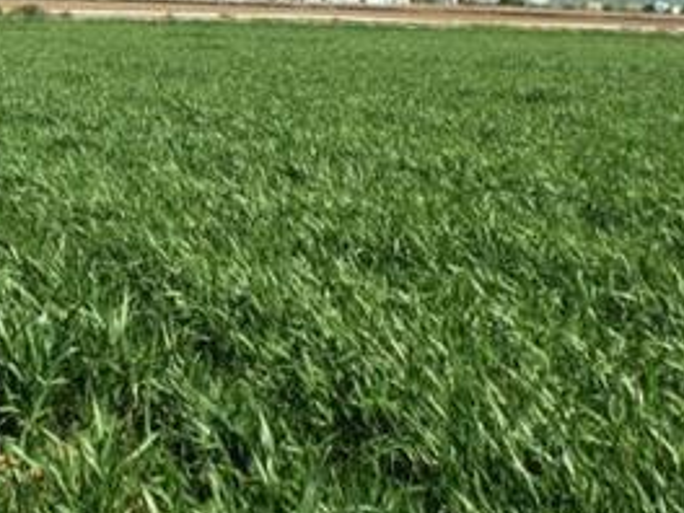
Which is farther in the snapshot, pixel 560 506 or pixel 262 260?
pixel 262 260

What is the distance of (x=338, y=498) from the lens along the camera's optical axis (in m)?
4.61

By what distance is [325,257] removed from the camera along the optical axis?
8918 millimetres

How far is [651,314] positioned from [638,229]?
3361mm

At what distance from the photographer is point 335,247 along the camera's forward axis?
943 cm

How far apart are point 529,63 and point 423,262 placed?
31.6 m

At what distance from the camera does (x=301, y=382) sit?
6.08 metres

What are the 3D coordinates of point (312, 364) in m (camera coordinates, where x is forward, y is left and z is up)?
(6.10, 0.12, -0.41)

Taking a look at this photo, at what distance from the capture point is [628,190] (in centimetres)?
1324

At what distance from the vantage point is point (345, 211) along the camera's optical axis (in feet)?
35.5

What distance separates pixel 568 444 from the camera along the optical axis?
16.4 ft

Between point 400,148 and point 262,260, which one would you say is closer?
point 262,260

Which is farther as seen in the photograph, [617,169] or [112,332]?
[617,169]

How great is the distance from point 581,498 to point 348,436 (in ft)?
3.88

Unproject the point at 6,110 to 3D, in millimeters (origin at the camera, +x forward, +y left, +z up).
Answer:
(18279, 3937, 1715)

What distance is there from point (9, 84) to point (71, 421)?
17658mm

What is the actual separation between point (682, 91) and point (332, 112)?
443 inches

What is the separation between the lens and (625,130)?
65.4 feet

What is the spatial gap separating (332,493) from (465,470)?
53 cm

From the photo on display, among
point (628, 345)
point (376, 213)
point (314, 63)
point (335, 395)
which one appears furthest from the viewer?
point (314, 63)

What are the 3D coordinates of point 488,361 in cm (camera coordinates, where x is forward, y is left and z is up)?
(617, -55, -40)

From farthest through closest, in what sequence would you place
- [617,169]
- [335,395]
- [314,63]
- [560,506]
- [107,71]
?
[314,63], [107,71], [617,169], [335,395], [560,506]

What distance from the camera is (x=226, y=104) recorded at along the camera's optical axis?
838 inches
